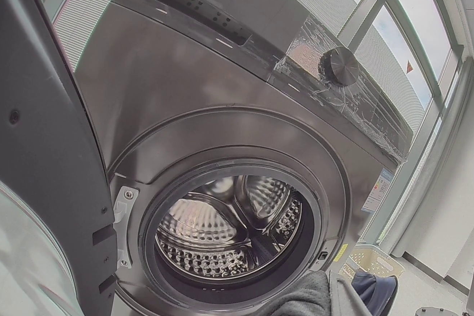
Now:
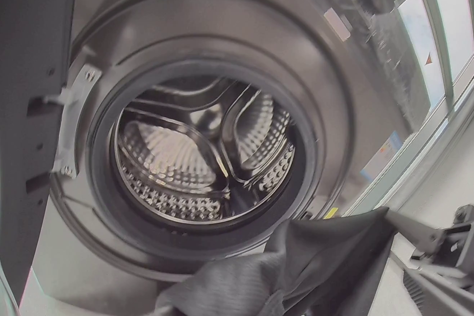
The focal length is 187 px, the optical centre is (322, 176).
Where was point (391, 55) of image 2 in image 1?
[365, 114]
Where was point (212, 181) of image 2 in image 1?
[234, 234]
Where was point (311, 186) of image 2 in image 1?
[321, 232]
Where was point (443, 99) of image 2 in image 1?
[432, 101]
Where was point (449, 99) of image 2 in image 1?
[438, 98]
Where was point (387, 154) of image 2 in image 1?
[381, 188]
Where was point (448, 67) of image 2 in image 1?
[429, 69]
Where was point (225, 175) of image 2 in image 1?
[245, 226]
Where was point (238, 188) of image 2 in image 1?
[258, 236]
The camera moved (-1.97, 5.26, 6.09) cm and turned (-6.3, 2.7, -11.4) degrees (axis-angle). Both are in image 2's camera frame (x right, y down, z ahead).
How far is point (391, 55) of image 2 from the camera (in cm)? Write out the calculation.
Same point in image 1: (365, 114)
Lens distortion: too large to triangulate
Estimated depth ~ 23.7 cm
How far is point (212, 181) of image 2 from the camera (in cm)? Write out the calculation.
Same point in image 1: (234, 234)
Lens distortion: too large to triangulate
Estimated depth ~ 53.3 cm
